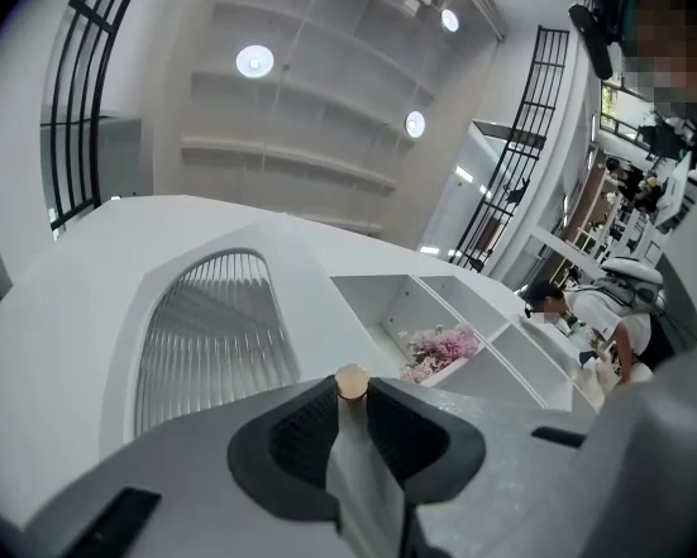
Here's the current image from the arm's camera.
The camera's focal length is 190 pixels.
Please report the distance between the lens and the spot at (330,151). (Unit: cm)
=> 400.6cm.
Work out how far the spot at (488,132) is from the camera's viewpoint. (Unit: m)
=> 3.757m.
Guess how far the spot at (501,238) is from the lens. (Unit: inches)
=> 127.4in.
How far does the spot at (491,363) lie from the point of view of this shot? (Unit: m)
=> 0.383m.
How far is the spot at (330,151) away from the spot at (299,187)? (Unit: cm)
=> 114.0cm.
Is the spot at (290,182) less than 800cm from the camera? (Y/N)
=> Y.
